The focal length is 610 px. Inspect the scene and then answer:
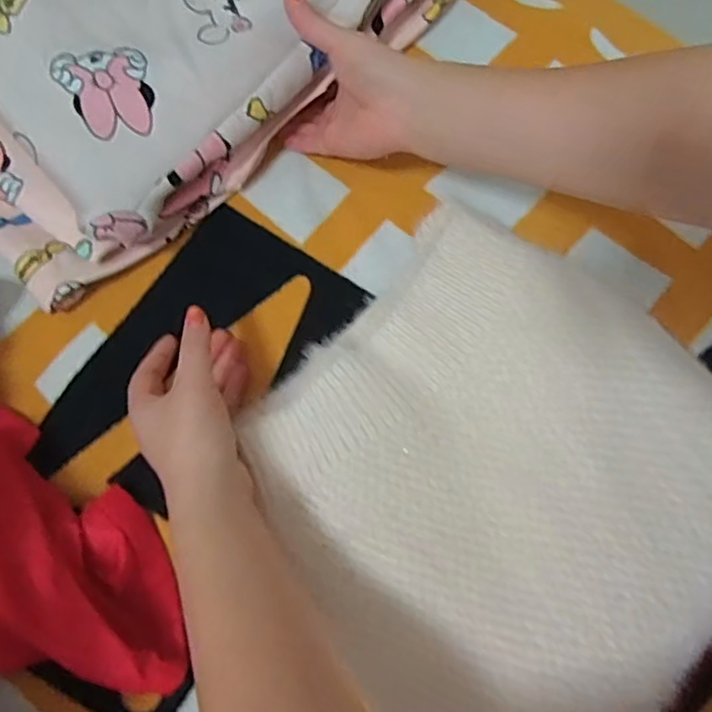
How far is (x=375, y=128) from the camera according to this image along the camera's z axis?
0.389m

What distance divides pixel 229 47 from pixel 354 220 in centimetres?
14.6

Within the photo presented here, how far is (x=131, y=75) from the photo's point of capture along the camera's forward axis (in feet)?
1.319

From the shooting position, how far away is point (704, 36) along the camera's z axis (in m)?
1.302

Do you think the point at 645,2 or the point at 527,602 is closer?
the point at 527,602

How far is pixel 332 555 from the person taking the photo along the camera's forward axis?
0.341 metres

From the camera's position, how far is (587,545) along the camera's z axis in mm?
333

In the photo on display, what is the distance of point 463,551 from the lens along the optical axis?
1.123ft

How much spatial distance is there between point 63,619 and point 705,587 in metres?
0.347

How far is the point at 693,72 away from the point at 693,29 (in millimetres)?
1338

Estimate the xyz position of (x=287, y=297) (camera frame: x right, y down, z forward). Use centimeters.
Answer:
(-4.9, -4.3, 44.0)

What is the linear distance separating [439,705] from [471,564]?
70mm

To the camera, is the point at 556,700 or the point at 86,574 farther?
the point at 86,574

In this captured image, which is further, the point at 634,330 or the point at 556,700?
the point at 634,330

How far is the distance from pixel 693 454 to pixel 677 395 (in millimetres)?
34

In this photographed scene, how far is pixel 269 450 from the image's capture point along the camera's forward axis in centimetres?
37.0

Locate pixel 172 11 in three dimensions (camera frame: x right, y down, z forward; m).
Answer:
(-0.128, -0.243, 0.417)

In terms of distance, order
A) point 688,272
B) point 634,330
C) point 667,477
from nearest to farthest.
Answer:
point 667,477 < point 634,330 < point 688,272

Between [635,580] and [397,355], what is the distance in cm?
17.8

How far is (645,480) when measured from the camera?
13.53 inches

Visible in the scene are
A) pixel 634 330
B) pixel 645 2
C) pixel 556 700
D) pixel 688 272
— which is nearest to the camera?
pixel 556 700

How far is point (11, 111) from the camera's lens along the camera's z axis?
400 mm

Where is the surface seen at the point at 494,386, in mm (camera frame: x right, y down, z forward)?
(85, 18, 374)
